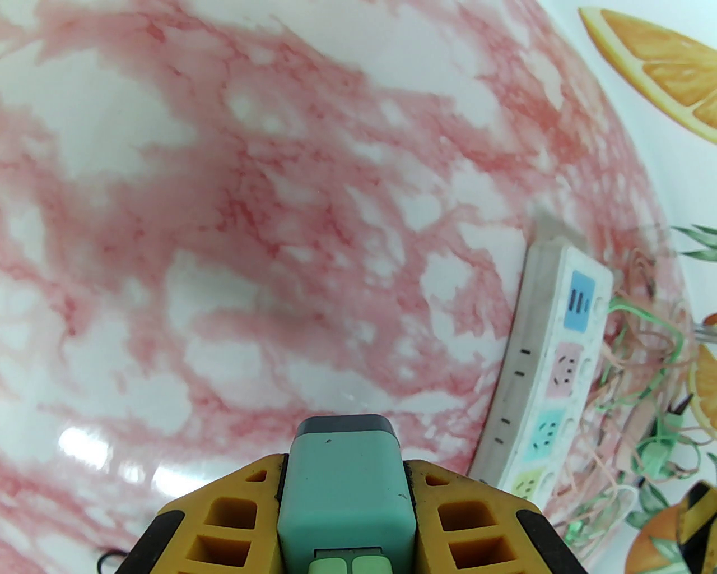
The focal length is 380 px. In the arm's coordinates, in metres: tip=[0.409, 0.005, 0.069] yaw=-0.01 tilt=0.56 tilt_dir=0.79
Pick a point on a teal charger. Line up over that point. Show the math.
Teal charger: pixel (347, 493)
Spot straight below the gripper: (265, 388)
Gap right in the picture ≈ -0.007 m (measured parallel to the ground, though from here the point appears right of the landing spot)
Gap up in the picture ≈ 0.009 m (measured parallel to the ground, though from here the point appears below the landing spot)
Picture right, in the arm's axes = (cos(yaw), sin(yaw)) = (cos(-0.01), sin(-0.01)) = (1.000, -0.010)
Picture up, in the arm's axes = (-sin(yaw), cos(yaw)) = (0.010, 1.000)
Move = gap right · picture right + gap up · picture up = -0.007 · (1.000, -0.010) + 0.009 · (0.010, 1.000) = (-0.007, 0.009) m
Goal = tip + move = (0.409, 0.005) + (-0.007, 0.009) = (0.402, 0.014) m
Length of the move = √((-0.007)² + 0.009²) = 0.011 m
Lined up before the move (within 0.02 m)? 0.011 < 0.02, so yes
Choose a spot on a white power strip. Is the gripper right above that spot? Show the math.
White power strip: pixel (561, 315)
Spot straight below the gripper: (265, 388)
Gap right in the picture ≈ 0.155 m
Gap up in the picture ≈ 0.023 m
Picture right, in the arm's axes = (cos(yaw), sin(yaw)) = (cos(-0.01), sin(-0.01)) = (1.000, -0.010)
Picture up, in the arm's axes = (-sin(yaw), cos(yaw)) = (0.010, 1.000)
Move = gap right · picture right + gap up · picture up = 0.155 · (1.000, -0.010) + 0.023 · (0.010, 1.000) = (0.155, 0.021) m
Goal = tip + move = (0.409, 0.005) + (0.155, 0.021) = (0.564, 0.026) m
Length of the move = √(0.155² + 0.021²) = 0.156 m
Lined up (within 0.02 m)? 0.156 ≥ 0.02, so no
